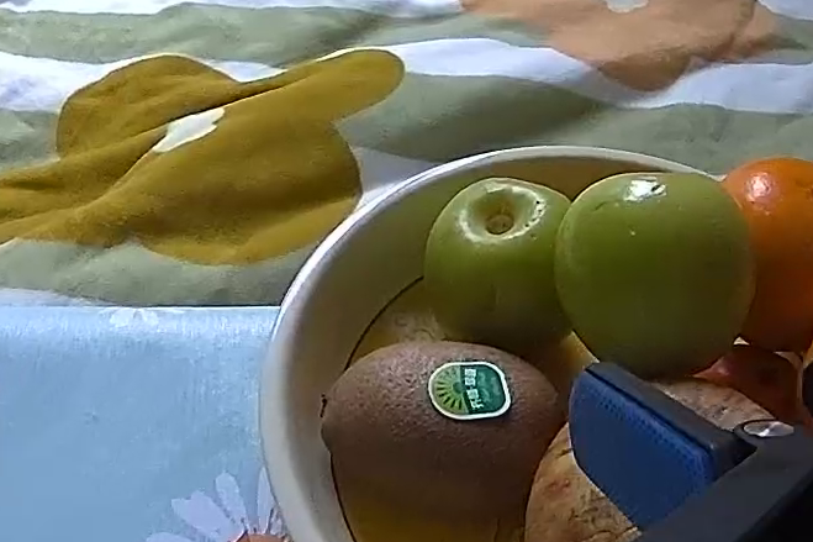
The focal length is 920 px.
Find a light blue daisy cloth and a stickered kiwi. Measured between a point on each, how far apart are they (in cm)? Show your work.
Light blue daisy cloth: pixel (69, 399), depth ≈ 27.9 cm
Stickered kiwi: pixel (439, 424), depth ≈ 22.4 cm
Gap in the image plane ≈ 10.6 cm
Depth gap = 27.9 - 22.4 = 5.5 cm
Distance = √(gap in the image plane² + depth gap²) = √(10.6² + 5.5²) = 11.9 cm
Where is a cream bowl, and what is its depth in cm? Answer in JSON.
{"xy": [281, 405], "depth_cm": 23.6}
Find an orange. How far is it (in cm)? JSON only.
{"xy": [803, 251], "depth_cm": 22.6}
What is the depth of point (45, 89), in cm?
70.8
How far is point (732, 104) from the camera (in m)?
0.659
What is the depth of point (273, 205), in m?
0.585
